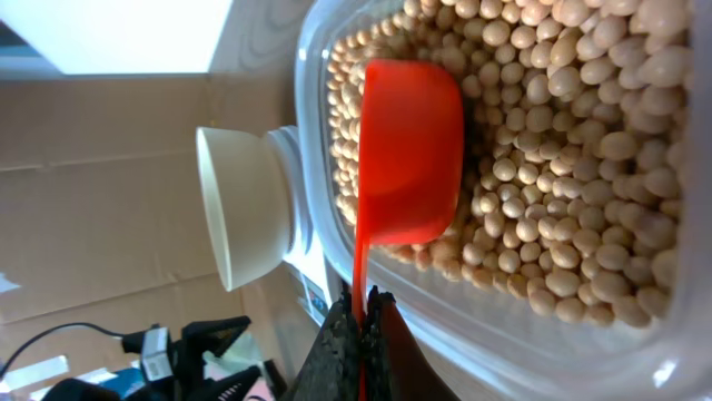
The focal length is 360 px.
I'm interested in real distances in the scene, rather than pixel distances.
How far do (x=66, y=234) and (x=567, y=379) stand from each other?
3.923 feet

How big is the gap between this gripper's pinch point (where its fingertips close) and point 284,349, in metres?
0.66

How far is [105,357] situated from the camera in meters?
1.01

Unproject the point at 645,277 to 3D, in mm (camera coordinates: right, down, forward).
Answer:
(59, 16, 72)

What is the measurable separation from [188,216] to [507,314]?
111.3 centimetres

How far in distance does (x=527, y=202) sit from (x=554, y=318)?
0.03 meters

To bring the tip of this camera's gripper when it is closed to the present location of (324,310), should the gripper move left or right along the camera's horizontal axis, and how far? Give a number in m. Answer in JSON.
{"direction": "left", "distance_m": 0.029}

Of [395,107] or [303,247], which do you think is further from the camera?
[303,247]

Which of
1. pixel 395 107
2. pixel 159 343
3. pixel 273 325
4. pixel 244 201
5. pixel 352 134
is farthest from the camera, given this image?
pixel 273 325

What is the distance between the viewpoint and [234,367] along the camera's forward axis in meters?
0.50

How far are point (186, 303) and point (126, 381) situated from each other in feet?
0.88

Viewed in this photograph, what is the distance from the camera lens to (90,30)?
2.241 ft

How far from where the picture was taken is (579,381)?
69mm

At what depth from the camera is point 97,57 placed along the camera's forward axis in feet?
2.73

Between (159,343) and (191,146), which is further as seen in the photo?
(191,146)

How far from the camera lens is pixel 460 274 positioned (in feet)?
0.39

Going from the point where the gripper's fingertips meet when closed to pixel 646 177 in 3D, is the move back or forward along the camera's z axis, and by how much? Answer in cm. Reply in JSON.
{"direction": "back", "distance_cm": 2.3}

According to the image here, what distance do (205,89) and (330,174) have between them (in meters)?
1.04

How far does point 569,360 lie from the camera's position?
76mm

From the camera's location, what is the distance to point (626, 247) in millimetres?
78

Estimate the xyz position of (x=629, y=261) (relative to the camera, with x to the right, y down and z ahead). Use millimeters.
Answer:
(59, 13, 76)

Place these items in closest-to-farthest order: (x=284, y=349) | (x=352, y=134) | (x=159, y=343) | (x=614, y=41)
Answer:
1. (x=614, y=41)
2. (x=352, y=134)
3. (x=159, y=343)
4. (x=284, y=349)

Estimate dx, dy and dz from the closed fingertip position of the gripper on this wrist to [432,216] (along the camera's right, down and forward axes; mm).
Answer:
(23, -30, 9)

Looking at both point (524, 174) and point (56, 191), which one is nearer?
point (524, 174)

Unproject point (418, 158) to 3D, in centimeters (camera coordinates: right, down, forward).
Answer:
(1.8, -1.1, 10.0)

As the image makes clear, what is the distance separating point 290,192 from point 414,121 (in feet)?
0.79

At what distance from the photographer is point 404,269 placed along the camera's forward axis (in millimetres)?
138
